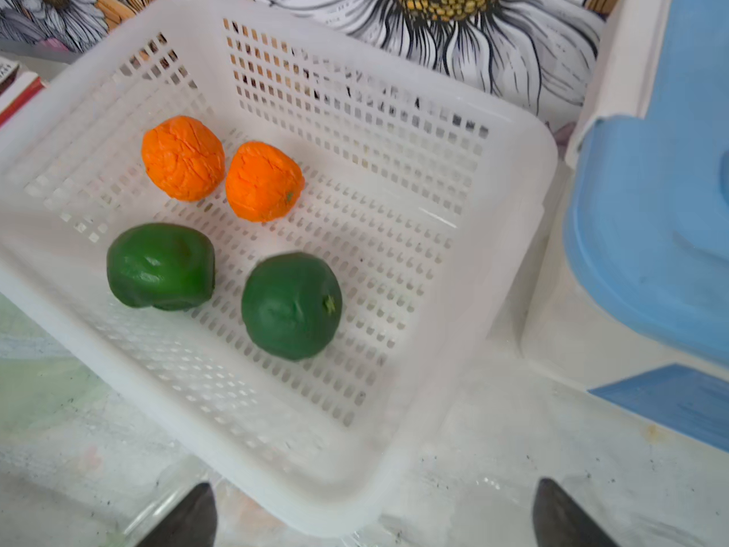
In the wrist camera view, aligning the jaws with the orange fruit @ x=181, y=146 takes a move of 165 mm to the left and 34 mm up.
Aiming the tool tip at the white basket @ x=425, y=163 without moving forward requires 42 mm to the right and 22 mm up.
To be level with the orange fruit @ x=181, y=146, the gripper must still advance 275 mm.
